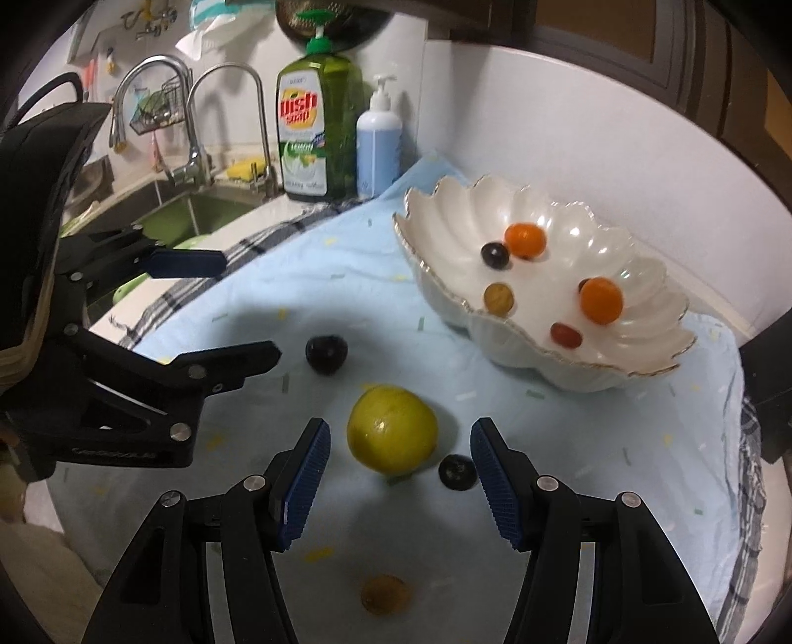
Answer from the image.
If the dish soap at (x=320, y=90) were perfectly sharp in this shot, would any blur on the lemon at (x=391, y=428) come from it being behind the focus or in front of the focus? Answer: In front of the focus
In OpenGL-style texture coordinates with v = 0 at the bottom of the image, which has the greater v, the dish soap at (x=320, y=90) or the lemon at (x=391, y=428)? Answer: The dish soap
